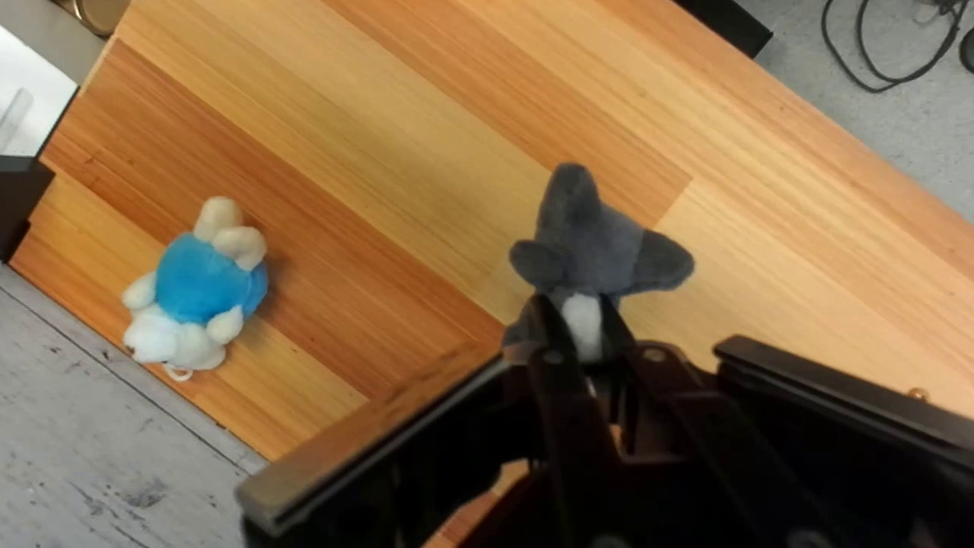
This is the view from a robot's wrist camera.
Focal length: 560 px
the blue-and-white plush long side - 6.7 centimeters
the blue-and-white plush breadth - 4.0 centimeters
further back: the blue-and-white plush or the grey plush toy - The blue-and-white plush
